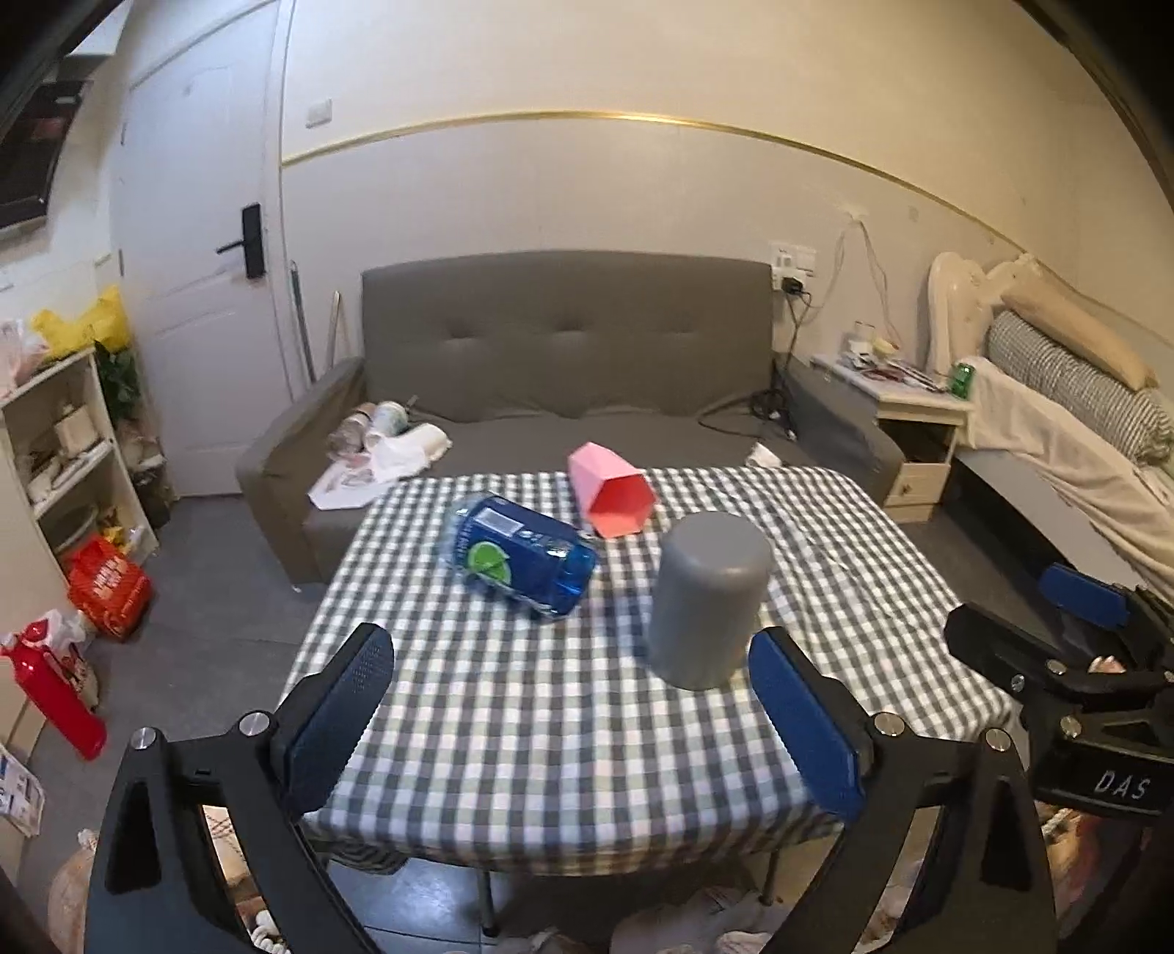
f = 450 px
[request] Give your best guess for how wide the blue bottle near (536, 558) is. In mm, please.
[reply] 63 millimeters
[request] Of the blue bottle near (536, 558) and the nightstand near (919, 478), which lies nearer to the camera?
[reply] the blue bottle
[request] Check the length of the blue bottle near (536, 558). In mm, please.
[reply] 116 millimeters
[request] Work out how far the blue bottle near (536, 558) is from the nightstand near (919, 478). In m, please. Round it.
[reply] 1.45 meters
